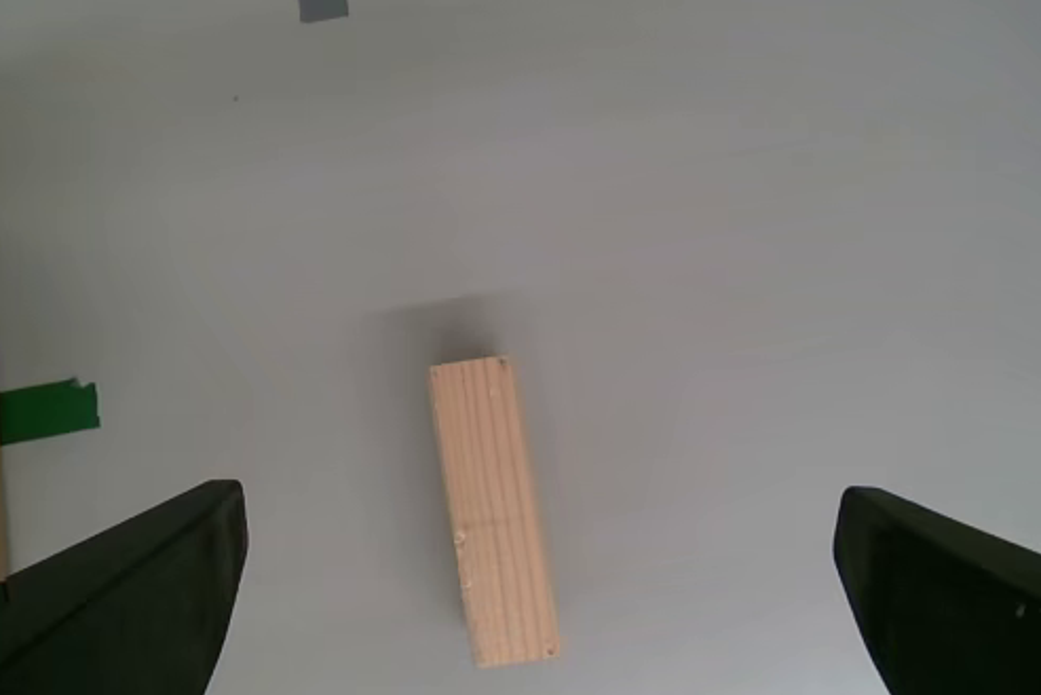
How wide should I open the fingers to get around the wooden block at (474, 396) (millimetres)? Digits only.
35
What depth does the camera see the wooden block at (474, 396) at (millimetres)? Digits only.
332
